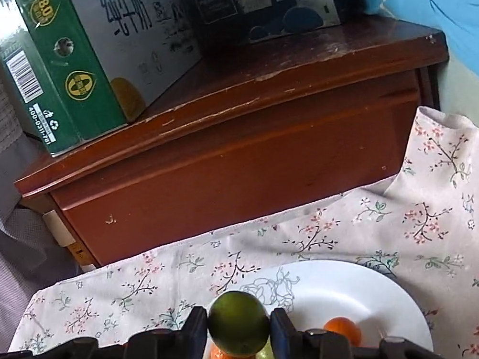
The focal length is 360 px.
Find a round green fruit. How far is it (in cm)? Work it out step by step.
Position in the image: (238, 322)
Opposite edges: (239, 291), (239, 357)
Size in the image = 357 − 291 = 66 px
Real size ≈ 2.7 cm
Depth = focal length × real size ÷ size in the image = 360 × 2.7 ÷ 66 = 14.7 cm
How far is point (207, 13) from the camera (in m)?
0.490
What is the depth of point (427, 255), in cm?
28.6
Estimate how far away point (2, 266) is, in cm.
53.0
